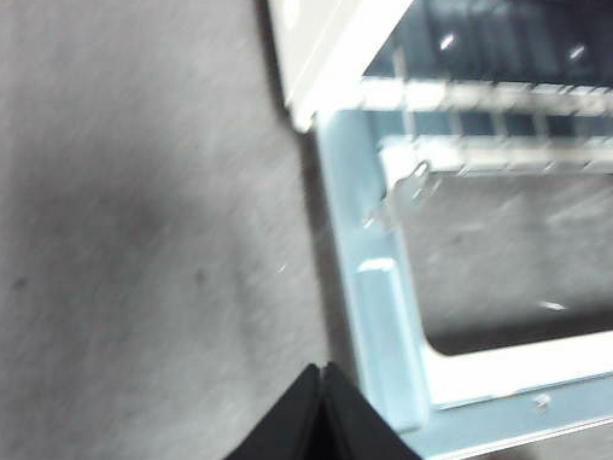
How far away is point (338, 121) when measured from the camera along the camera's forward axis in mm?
269

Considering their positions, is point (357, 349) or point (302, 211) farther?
point (302, 211)

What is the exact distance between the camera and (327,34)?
0.222 metres

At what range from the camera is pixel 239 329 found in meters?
0.258

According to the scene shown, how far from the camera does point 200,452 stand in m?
0.234

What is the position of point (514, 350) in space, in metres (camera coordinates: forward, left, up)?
(0.252, -0.097, -0.056)

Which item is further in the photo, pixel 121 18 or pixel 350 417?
pixel 121 18

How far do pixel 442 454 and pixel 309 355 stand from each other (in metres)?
0.076

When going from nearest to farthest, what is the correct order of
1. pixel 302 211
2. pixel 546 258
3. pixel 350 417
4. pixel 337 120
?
pixel 350 417
pixel 337 120
pixel 302 211
pixel 546 258

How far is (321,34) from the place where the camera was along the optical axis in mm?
227

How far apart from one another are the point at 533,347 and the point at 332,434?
0.192m

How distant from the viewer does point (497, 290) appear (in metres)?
0.309

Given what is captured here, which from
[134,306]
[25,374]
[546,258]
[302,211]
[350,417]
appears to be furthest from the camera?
[546,258]

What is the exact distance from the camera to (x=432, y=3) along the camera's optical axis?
13.11 inches

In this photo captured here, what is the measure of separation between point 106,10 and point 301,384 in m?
0.257

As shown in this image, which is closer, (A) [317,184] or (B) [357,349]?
(B) [357,349]

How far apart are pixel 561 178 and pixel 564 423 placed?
17.0 cm

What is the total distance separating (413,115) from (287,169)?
7.1cm

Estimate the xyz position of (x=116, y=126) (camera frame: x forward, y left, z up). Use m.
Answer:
(0.273, 0.093, 0.051)

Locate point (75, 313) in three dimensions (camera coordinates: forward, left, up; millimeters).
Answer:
(239, 99, -36)

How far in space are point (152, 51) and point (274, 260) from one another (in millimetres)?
128

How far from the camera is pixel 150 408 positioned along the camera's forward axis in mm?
234

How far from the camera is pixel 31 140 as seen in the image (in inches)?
10.20
